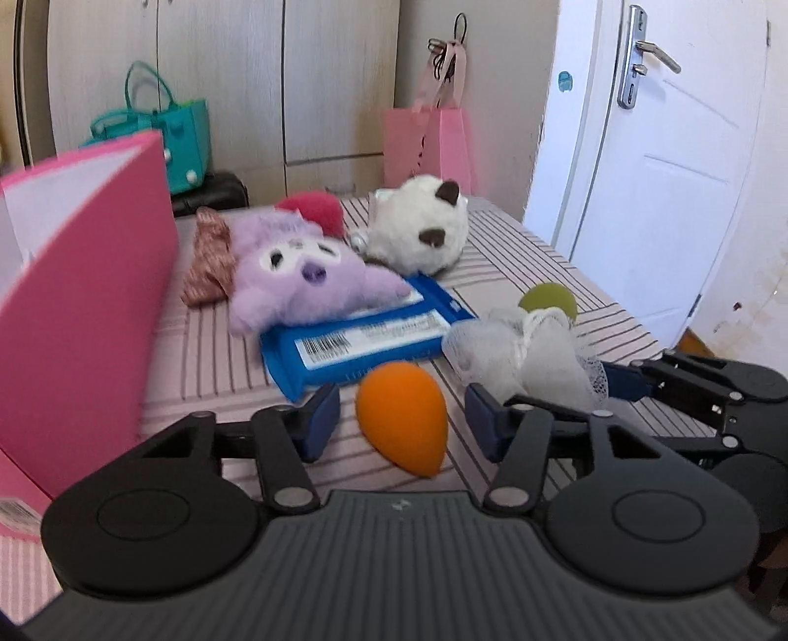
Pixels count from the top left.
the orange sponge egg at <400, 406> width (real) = 3.8 centimeters
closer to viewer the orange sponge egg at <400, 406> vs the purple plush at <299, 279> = the orange sponge egg
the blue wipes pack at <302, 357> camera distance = 18.2 centimeters
